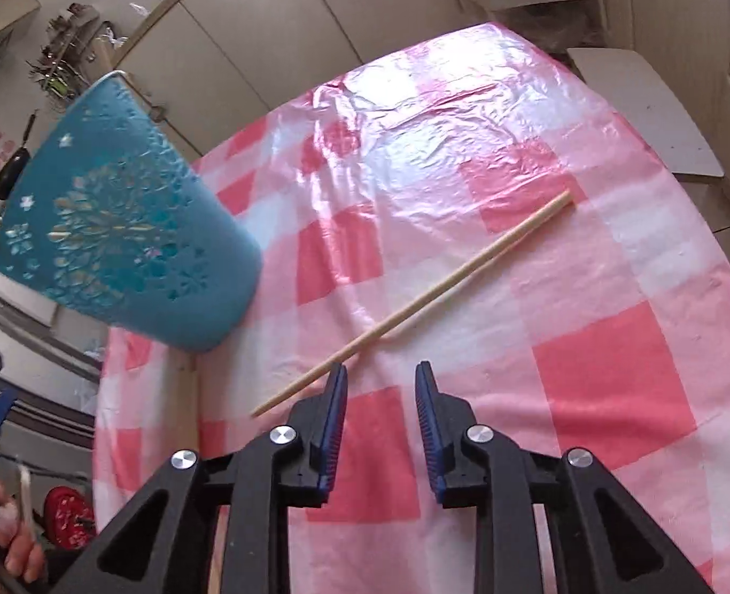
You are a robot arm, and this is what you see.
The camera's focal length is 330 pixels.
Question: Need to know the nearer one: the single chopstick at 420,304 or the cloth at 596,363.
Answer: cloth

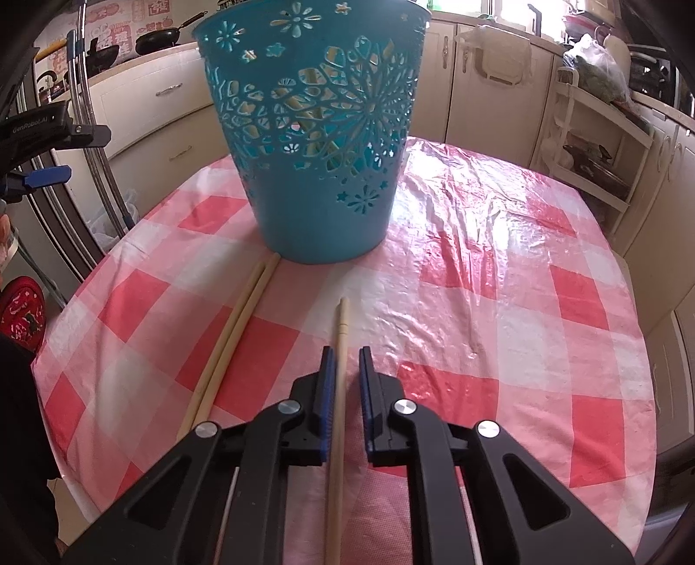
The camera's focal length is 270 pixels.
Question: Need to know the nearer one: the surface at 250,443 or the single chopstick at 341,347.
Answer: surface at 250,443

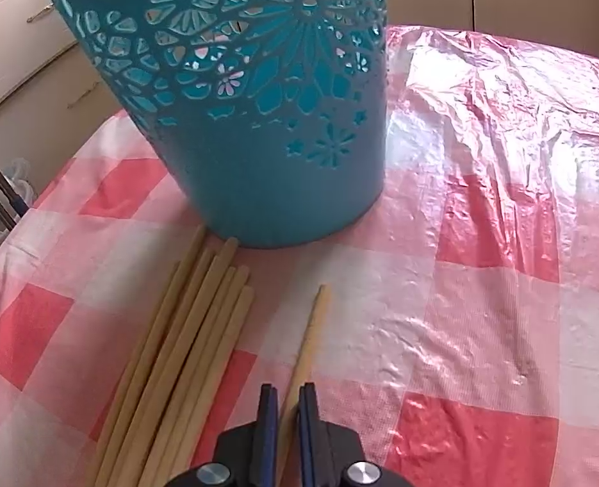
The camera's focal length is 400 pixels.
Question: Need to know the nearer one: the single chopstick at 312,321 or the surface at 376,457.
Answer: surface at 376,457

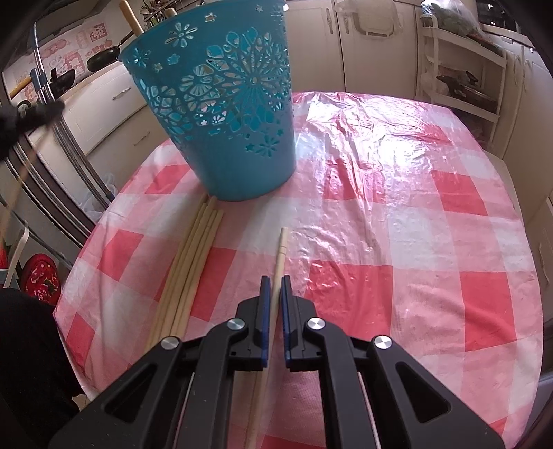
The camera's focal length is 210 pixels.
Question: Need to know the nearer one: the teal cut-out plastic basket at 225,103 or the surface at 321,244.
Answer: teal cut-out plastic basket at 225,103

